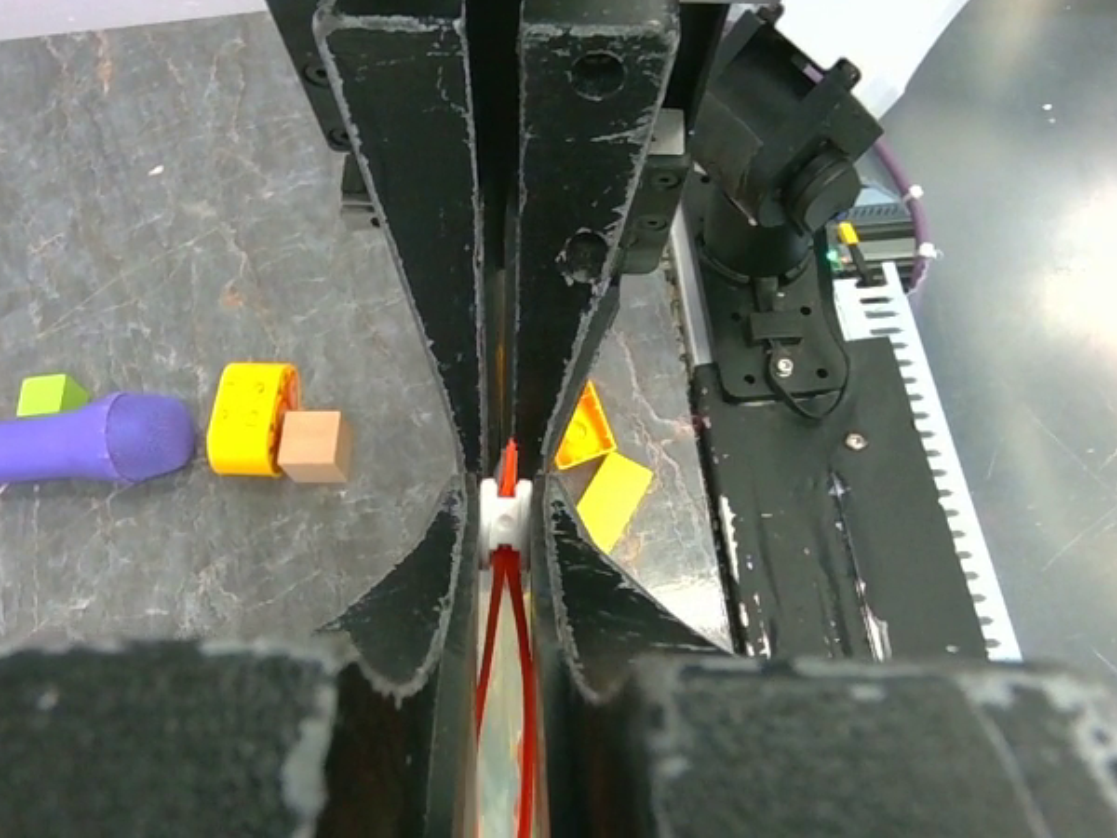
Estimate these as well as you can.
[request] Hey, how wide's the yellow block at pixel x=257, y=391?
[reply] ~3.6 cm.
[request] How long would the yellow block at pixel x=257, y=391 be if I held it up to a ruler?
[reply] ~5.9 cm.
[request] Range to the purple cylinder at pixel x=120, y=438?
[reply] ~40.8 cm.
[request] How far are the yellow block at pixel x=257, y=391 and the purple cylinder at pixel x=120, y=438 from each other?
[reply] ~7.2 cm.
